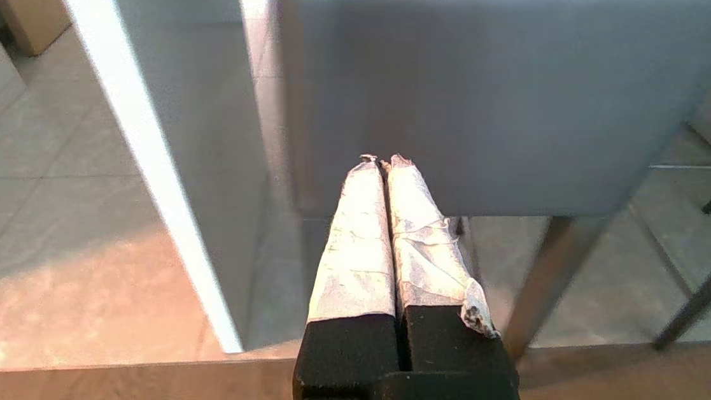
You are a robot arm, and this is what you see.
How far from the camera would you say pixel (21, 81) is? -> 1559 millimeters
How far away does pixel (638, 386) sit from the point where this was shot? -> 854 millimeters
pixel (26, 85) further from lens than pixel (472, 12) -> yes
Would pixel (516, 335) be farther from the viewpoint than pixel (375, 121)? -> yes
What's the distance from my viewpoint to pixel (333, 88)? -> 335 millimeters
